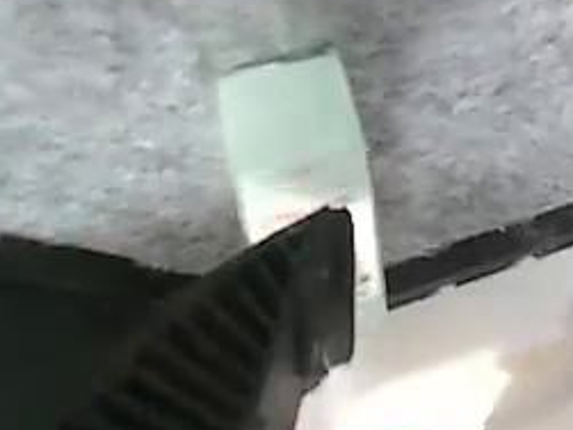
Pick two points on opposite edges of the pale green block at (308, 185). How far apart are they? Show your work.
Physical size ≈ 1.7 cm
Edge pixels: (236, 197), (369, 175)
Size in pixels = √((369 - 236)² + (197 - 175)²) = 135 px
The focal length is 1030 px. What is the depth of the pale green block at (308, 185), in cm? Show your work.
Depth = focal length · physical size / size in pixels = 1030 · 1.7 / 135 = 13.0 cm
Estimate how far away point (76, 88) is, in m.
0.120
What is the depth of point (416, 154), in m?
0.150
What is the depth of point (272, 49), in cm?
12.3
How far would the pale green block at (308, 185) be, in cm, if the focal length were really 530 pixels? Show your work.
Depth = focal length · physical size / size in pixels = 530 · 1.7 / 135 = 6.7 cm
